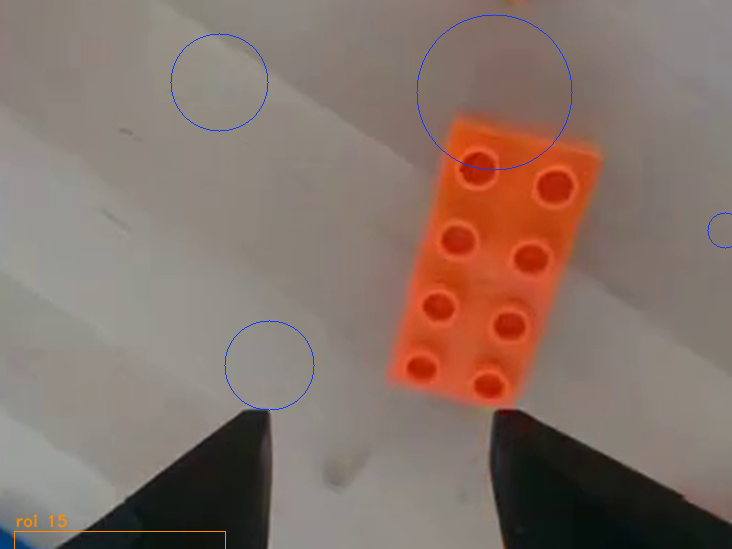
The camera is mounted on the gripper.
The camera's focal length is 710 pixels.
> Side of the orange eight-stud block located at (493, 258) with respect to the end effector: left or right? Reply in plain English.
The orange eight-stud block located at (493, 258) lies to the gripper's right.
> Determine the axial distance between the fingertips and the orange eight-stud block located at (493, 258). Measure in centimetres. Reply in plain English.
The approach-axis offset between the TCP and the orange eight-stud block located at (493, 258) is 5.7 cm.
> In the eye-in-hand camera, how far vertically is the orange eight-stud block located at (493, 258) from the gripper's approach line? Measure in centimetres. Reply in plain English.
The TCP, moving up or down in the tool frame to center on the orange eight-stud block located at (493, 258), needs to go 1.3 cm up.
